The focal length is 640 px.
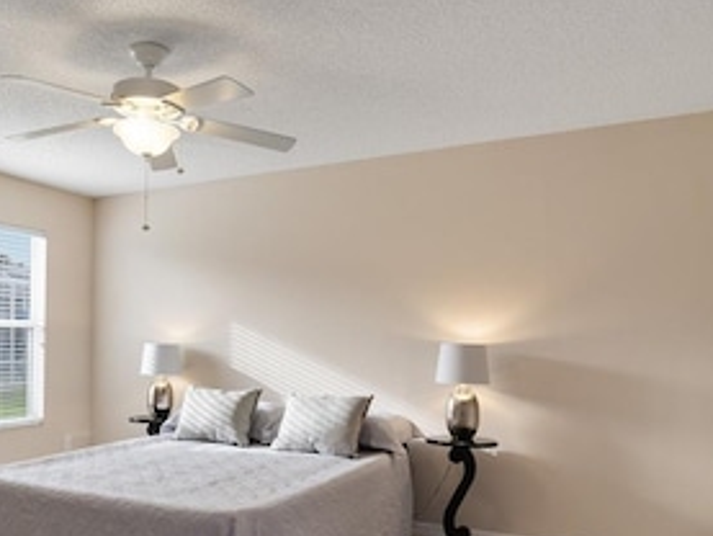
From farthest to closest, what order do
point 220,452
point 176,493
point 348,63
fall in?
point 220,452 → point 348,63 → point 176,493

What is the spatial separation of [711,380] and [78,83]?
360 centimetres

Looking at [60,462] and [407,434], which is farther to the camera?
[407,434]

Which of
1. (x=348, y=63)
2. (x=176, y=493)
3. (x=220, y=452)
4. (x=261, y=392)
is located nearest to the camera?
(x=176, y=493)

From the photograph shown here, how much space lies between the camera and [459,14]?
265 cm

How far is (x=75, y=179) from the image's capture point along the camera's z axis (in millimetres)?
4801

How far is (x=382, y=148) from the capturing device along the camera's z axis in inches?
169

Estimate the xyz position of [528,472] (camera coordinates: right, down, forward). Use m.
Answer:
(1.01, 1.25, 3.86)

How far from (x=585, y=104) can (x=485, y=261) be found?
1.02m

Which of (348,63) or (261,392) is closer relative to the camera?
(348,63)

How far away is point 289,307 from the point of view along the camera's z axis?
4.59 m

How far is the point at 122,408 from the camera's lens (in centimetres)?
512

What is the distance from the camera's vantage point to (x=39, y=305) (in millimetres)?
4933

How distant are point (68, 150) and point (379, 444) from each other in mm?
2724

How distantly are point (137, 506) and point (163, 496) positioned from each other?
17cm

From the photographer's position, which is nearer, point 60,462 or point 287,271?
point 60,462

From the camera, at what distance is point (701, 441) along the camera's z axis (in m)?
3.59

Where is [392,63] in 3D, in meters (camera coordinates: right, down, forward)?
(0.13, -0.88, 3.05)

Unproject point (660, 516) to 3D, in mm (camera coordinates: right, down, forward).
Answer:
(1646, 1393, 3610)

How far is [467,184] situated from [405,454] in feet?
5.69

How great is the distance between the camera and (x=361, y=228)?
14.7 ft

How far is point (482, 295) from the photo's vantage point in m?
4.12

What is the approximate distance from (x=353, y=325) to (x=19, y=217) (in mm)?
2708
